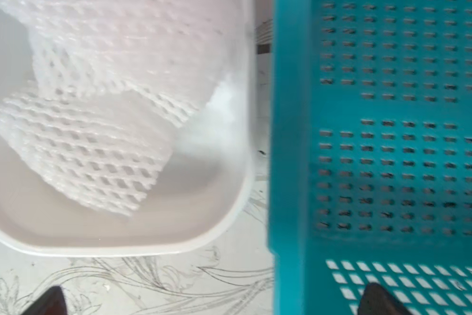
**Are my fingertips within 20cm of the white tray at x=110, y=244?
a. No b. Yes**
b

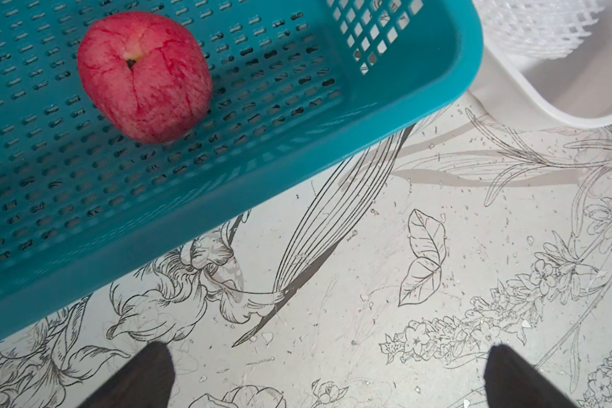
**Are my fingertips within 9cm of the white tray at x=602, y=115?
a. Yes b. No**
b

